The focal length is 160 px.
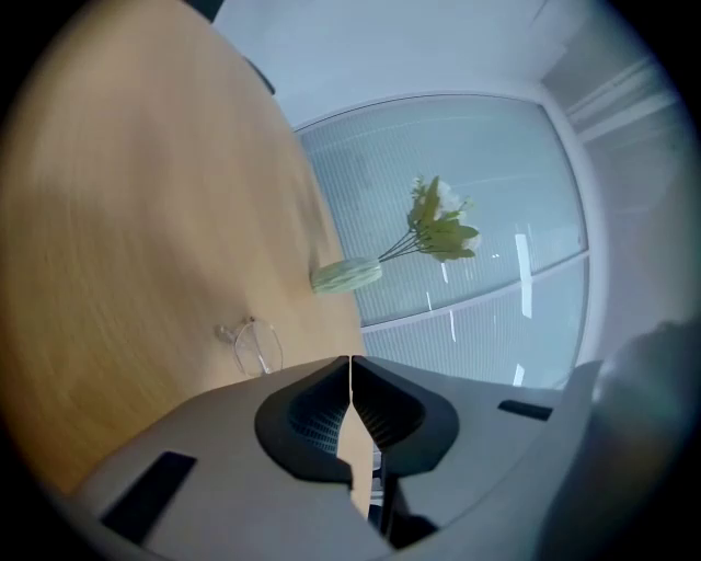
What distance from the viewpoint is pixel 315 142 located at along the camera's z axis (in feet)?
2.283

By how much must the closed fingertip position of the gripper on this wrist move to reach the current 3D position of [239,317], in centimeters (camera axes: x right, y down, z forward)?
(-10.3, -1.9, 1.5)

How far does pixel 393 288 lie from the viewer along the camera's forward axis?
0.734m

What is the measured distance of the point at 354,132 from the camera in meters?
0.660

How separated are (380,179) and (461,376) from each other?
43.26 inches

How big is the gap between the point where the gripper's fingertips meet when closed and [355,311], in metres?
0.563

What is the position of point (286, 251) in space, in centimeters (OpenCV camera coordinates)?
(-9.3, -3.8, 23.1)

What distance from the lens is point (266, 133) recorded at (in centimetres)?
22.3

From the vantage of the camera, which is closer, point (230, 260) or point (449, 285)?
point (230, 260)

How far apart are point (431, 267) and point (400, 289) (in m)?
0.170

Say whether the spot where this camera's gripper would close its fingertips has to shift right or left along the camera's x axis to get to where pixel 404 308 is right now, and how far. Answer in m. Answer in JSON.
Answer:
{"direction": "right", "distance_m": 0.246}

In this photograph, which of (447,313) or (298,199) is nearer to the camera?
(298,199)

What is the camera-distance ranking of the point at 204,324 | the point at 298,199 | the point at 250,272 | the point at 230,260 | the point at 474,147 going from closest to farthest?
the point at 204,324 < the point at 230,260 < the point at 250,272 < the point at 298,199 < the point at 474,147

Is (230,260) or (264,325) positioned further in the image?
(264,325)

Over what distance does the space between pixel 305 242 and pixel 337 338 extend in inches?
8.66

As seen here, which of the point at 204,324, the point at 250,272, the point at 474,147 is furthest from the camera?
the point at 474,147

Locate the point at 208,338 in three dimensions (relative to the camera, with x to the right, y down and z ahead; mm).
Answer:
(-99, 43, 91)

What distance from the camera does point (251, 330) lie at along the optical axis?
13.3 centimetres

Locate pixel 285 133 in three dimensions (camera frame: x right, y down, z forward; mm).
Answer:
(-159, -355, 315)

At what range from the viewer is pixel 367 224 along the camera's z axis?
71.4 cm

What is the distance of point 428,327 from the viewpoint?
0.724 meters

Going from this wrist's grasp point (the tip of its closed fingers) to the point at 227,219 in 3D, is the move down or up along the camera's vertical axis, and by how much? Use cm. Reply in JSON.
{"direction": "up", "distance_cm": 10.8}

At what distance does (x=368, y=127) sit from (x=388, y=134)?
0.343 feet

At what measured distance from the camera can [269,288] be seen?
0.578ft

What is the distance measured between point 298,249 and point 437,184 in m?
0.240

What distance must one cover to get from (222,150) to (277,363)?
23.7 cm

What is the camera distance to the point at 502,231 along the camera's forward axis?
2.013 feet
